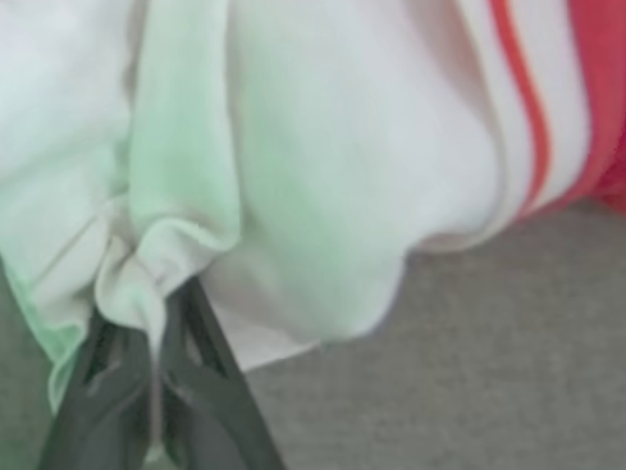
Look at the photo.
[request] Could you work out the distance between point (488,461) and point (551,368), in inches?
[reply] approximately 1 in
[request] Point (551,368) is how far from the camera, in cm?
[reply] approximately 14 cm
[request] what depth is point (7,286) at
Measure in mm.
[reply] approximately 86 mm
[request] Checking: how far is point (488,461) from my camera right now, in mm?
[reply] approximately 134 mm
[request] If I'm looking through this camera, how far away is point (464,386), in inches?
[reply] approximately 5 in
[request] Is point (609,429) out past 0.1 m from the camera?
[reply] yes
